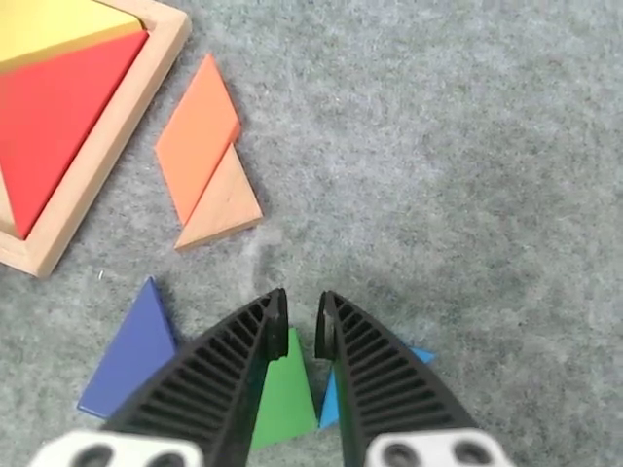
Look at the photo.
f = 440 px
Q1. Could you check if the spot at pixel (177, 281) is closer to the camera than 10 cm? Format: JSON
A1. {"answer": false}

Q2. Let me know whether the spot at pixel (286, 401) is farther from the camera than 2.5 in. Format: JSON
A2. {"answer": true}

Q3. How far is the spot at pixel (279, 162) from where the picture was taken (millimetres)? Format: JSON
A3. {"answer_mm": 189}

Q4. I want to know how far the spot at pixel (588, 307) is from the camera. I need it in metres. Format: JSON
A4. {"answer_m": 0.178}

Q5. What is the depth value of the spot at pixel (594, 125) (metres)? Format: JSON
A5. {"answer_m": 0.202}

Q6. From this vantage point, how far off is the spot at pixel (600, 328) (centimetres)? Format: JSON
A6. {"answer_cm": 17.6}

